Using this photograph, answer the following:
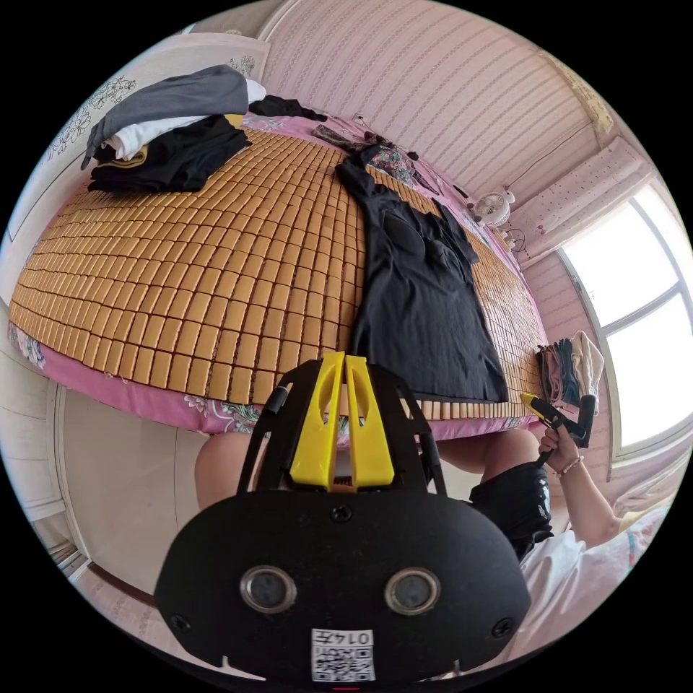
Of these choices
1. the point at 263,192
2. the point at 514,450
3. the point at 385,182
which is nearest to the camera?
the point at 263,192

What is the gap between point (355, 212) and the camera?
43.6 centimetres

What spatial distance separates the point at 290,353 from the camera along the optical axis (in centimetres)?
26.0

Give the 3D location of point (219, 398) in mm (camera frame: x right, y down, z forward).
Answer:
(-154, 54, 210)

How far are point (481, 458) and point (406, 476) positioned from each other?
72.6 centimetres

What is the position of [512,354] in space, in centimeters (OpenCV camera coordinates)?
(59.7, 0.4, 59.3)

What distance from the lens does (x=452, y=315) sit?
45.4 cm

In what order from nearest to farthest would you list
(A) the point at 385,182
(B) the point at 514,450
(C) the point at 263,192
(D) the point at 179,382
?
(D) the point at 179,382, (C) the point at 263,192, (B) the point at 514,450, (A) the point at 385,182

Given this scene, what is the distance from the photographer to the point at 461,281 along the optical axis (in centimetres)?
52.4

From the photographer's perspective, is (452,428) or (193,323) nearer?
(193,323)

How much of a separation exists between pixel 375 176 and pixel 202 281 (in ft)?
2.450

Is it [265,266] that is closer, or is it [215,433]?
[215,433]

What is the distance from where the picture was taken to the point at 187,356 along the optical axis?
20.4 centimetres

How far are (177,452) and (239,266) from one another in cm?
76.5

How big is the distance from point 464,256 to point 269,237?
62.8 cm

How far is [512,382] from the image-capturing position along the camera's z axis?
53.1 centimetres

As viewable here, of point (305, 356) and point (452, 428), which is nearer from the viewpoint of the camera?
point (305, 356)

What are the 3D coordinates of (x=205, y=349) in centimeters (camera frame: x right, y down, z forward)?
(-17.9, -0.4, 21.7)

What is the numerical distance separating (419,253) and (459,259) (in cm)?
25.7

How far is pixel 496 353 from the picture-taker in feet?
1.662

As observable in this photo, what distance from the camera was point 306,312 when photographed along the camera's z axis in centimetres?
29.1

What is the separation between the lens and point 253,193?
0.327m

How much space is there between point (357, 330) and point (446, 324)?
0.801ft
